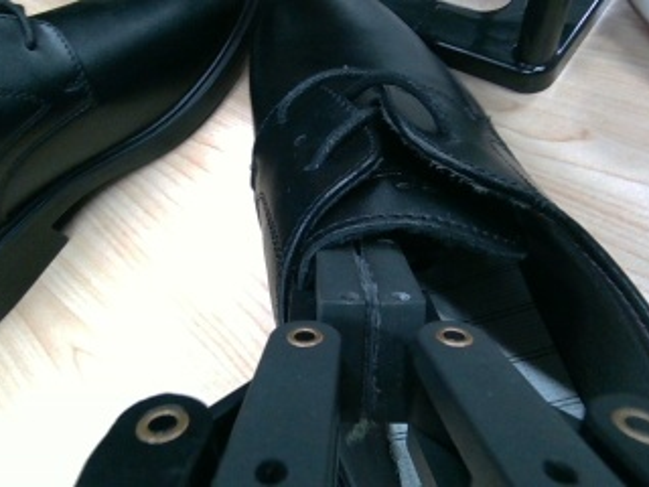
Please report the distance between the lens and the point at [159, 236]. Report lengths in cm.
23.1 cm.
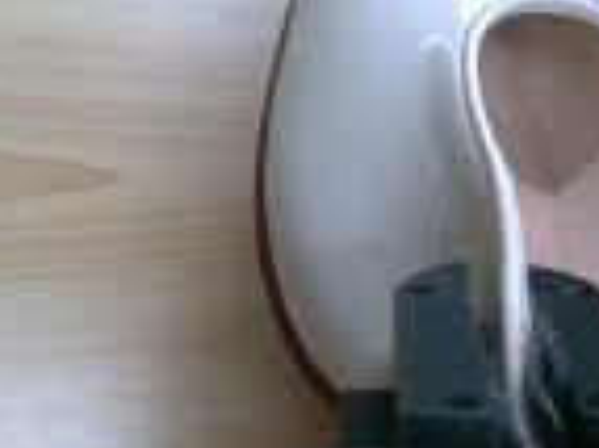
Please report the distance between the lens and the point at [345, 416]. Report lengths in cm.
9.1 cm.
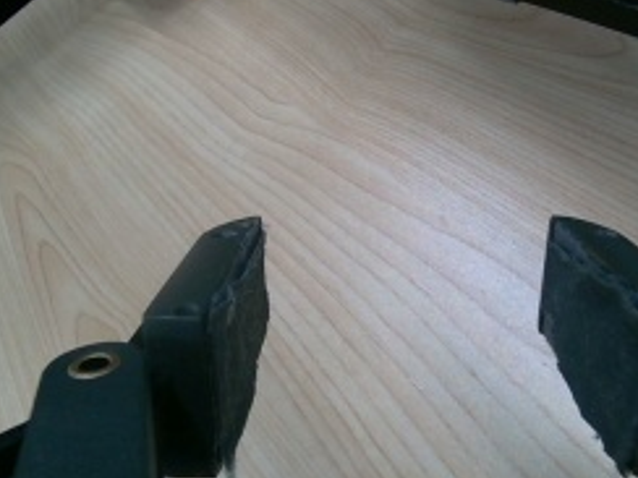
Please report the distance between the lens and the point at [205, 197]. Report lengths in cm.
25.5 cm.
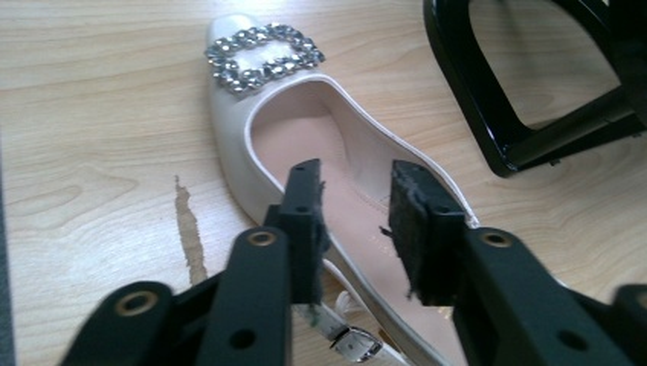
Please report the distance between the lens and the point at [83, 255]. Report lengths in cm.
15.3 cm.
